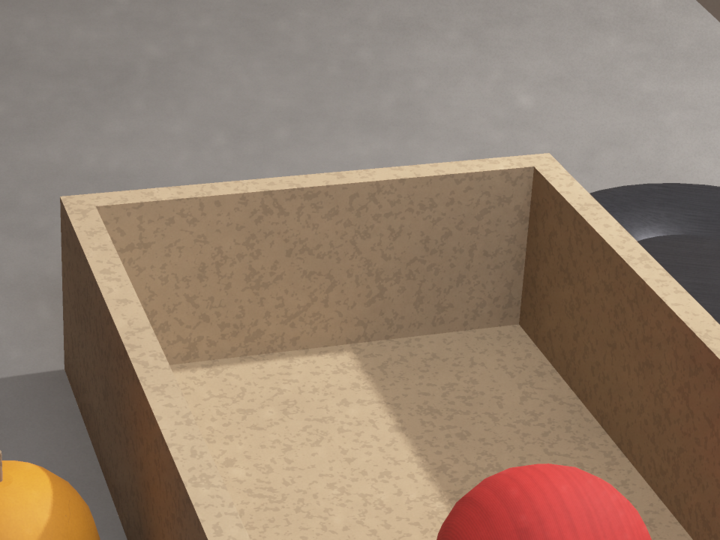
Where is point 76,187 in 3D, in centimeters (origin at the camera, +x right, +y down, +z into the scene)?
(-13.4, -3.9, 91.4)

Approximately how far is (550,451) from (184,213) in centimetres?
16.5

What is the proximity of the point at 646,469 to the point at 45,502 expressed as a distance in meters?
0.231

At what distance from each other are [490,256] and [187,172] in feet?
0.675

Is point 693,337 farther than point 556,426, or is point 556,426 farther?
point 556,426

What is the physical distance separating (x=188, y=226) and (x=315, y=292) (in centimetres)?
6.2

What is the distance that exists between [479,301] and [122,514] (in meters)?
0.198

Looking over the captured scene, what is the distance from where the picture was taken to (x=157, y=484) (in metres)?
0.598

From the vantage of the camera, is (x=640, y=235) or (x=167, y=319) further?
(x=640, y=235)

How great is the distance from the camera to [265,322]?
76.7 cm

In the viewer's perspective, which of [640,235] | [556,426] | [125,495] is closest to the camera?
[125,495]

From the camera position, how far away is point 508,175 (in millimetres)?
772

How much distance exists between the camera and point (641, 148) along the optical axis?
3.244 feet

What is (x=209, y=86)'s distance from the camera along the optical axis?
1.036 metres

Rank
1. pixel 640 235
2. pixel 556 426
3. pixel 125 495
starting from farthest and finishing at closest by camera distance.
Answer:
pixel 640 235
pixel 556 426
pixel 125 495

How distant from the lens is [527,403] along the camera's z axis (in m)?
0.749

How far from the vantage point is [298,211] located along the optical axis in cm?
74.9

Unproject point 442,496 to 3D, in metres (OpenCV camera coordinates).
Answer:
(0.029, 0.081, 0.688)

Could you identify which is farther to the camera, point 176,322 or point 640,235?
point 640,235

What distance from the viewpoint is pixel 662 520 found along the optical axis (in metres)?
0.681

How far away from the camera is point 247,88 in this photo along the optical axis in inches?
40.82

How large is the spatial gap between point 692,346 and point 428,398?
12.8cm

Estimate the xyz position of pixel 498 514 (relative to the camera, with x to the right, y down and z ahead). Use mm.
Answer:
(40, 71, 561)
